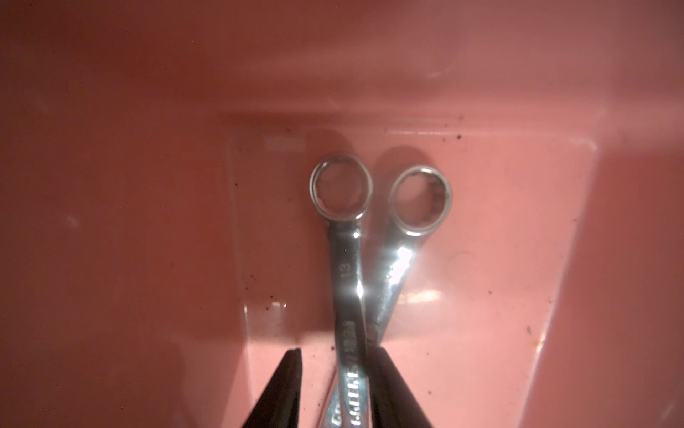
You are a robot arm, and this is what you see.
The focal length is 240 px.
Query: How should the jaws travel relative to themselves to get to the slim wrench near column 404, row 238?
Result: 26 millimetres to the right / 39 millimetres up / 17 millimetres forward
